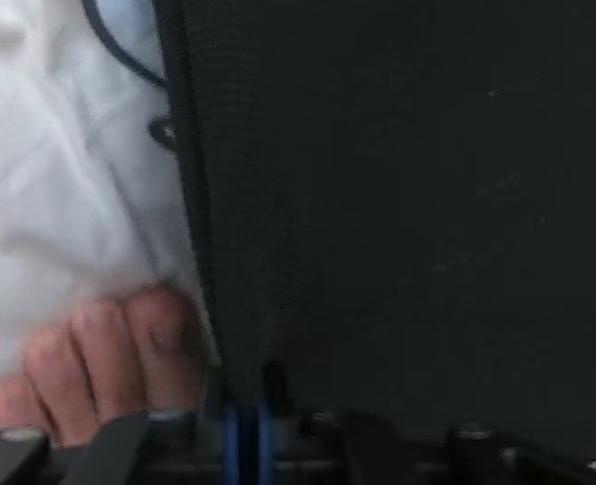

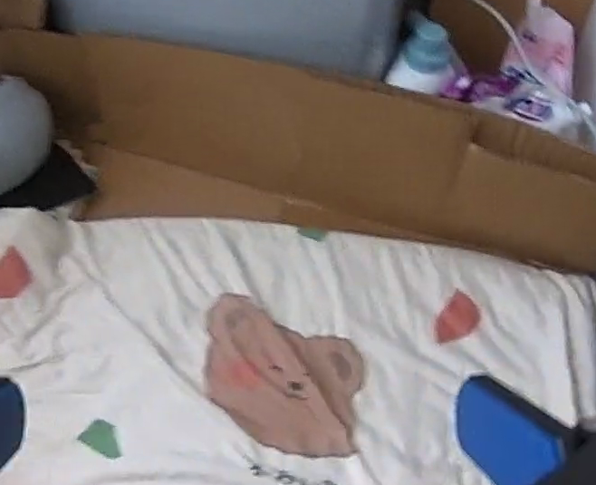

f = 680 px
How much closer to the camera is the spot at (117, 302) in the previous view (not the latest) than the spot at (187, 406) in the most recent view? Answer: 0.521 m
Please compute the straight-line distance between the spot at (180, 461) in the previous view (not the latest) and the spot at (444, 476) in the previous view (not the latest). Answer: 0.039 m
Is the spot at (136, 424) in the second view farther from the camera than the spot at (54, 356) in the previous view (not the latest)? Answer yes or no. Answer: yes
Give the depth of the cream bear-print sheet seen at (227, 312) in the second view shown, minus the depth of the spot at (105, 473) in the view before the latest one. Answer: 0.725 m
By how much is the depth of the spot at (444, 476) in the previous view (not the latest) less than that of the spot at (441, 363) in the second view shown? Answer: 0.698 m
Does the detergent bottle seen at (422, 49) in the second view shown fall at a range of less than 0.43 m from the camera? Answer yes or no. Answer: no
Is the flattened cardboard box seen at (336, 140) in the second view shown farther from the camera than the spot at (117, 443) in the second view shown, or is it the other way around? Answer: the flattened cardboard box seen at (336, 140) in the second view shown
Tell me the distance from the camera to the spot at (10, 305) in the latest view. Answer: 0.758 m
